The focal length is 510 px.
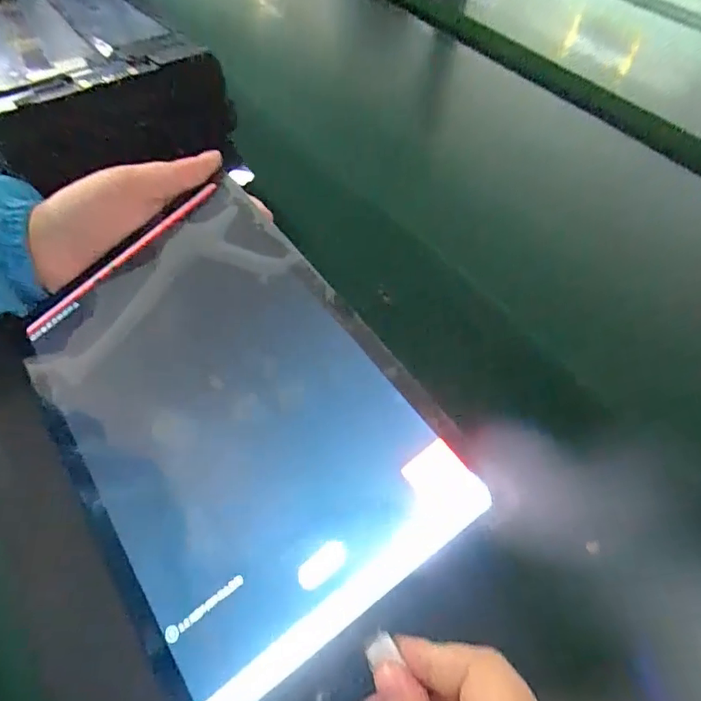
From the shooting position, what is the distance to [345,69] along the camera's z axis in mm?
1179

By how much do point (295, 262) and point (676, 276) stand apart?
0.79 m

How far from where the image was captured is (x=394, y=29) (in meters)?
0.93

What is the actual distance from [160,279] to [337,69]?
112.6 centimetres

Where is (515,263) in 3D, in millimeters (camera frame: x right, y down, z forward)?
(290, -154, 899)

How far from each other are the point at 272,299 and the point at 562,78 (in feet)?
1.59

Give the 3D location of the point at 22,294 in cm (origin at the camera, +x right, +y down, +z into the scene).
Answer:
(-18.3, -3.1, 28.0)

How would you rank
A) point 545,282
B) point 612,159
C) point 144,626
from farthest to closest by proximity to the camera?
1. point 545,282
2. point 612,159
3. point 144,626

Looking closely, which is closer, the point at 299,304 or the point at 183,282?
the point at 299,304

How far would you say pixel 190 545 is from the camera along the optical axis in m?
0.21

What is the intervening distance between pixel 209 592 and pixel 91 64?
326 mm

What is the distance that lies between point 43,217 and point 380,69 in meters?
1.01

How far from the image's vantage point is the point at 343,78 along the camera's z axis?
4.008ft

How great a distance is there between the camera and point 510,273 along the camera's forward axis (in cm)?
91.1

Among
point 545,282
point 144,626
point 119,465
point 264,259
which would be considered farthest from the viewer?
point 545,282

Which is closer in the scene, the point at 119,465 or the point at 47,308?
the point at 119,465

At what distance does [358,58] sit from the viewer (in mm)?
1093

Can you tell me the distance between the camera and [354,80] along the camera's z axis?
1196 millimetres

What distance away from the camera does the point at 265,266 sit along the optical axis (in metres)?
0.26

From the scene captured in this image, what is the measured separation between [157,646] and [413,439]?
0.435 ft

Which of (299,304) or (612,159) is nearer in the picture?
(299,304)

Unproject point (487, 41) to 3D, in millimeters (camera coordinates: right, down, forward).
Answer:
(181, -409, 679)

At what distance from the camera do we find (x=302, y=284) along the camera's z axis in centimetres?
24.9
